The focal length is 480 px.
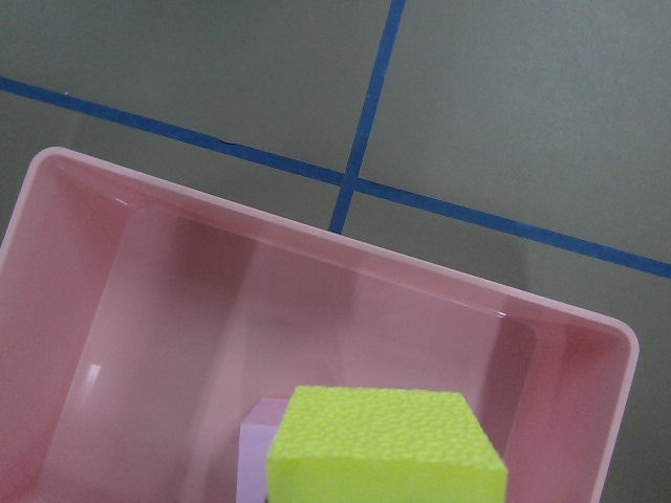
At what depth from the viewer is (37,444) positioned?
33.1cm

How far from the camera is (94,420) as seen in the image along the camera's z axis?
1.118 ft

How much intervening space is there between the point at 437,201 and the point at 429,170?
0.024 meters

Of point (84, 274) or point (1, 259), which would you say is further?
point (84, 274)

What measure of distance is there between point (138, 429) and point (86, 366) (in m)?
0.059

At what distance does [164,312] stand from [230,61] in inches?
7.55

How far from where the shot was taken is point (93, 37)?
36.8 centimetres

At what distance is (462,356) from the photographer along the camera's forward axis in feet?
1.094

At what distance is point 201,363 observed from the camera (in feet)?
1.118

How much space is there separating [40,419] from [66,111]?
222 millimetres

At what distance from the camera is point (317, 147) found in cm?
35.4

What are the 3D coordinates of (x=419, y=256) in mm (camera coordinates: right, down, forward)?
(60, 5, 344)

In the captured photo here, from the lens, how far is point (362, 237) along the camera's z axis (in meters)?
0.348

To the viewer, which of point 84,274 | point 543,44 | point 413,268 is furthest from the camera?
point 543,44

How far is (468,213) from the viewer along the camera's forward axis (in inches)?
13.62

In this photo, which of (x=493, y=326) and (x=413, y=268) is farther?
(x=493, y=326)

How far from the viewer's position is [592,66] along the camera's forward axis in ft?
1.150

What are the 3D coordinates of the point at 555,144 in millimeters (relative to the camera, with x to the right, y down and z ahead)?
(157, -76, 347)

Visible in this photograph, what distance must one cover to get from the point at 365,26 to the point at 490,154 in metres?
0.133

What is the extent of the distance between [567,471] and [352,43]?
31.0 cm

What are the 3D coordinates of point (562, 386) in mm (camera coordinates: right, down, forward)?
(136, 82, 289)

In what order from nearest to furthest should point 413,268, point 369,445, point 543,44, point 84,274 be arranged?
point 369,445 → point 413,268 → point 84,274 → point 543,44
